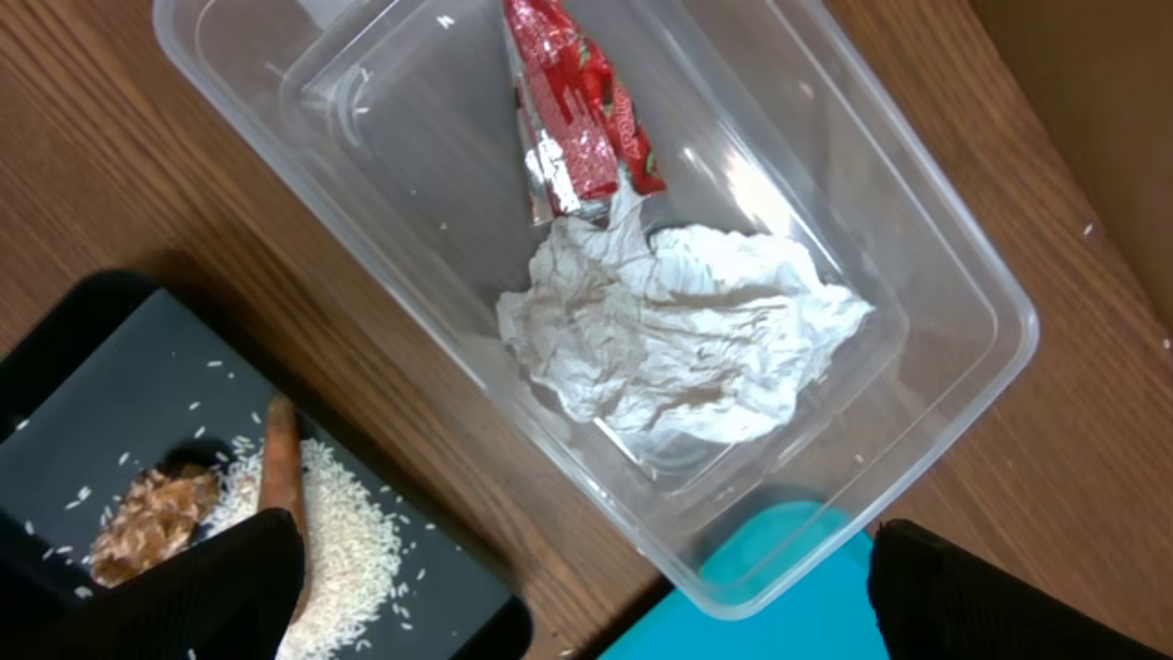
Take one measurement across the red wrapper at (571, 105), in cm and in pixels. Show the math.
True size ≈ 5.3 cm
Edges: (519, 116), (627, 95)
Size in the image = √((627 - 519)² + (116 - 95)²) = 110 px
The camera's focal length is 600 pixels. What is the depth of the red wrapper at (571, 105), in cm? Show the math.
Depth = focal length · true size / size in the image = 600 · 5.3 / 110 = 28.9 cm
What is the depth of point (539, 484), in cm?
33.5
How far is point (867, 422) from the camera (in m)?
0.35
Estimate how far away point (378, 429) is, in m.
0.32
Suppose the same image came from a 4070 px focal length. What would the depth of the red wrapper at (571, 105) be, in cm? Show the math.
Depth = focal length · true size / size in the image = 4070 · 5.3 / 110 = 196.1 cm
